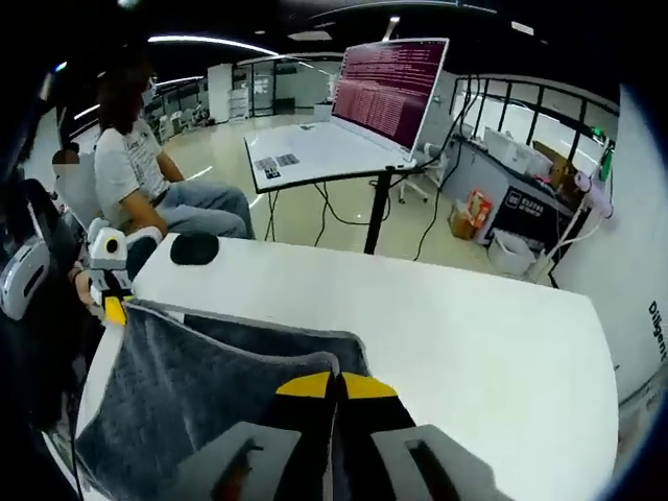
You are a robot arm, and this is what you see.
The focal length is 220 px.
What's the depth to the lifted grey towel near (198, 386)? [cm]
18cm.
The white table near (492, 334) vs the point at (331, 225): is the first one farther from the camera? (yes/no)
No.
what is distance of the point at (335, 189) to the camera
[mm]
1979mm.
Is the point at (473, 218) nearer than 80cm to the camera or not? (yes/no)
No.
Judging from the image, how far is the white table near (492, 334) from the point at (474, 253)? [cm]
158cm.
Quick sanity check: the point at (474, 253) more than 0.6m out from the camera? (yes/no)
Yes.
